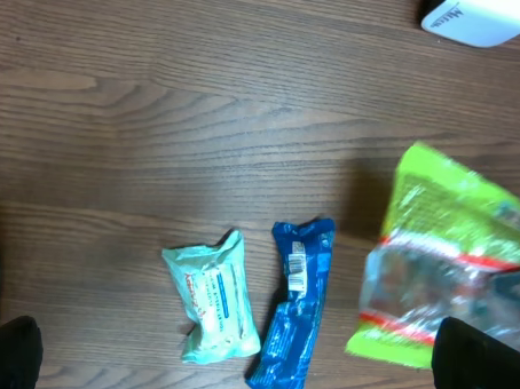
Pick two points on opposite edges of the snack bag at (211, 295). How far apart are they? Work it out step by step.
Physical size ≈ 11.3 cm
Endpoints: (202, 247), (223, 359)
Size in the image = √((223 − 202)² + (359 − 247)²) = 114 px
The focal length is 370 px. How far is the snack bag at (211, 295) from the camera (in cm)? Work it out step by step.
Depth = focal length × physical size / size in the image = 370 × 11.3 / 114 = 36.7 cm
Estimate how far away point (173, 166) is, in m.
0.36
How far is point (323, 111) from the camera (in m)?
0.37
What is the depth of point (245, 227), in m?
0.38
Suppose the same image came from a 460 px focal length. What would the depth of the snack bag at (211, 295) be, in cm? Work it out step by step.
Depth = focal length × physical size / size in the image = 460 × 11.3 / 114 = 45.6 cm
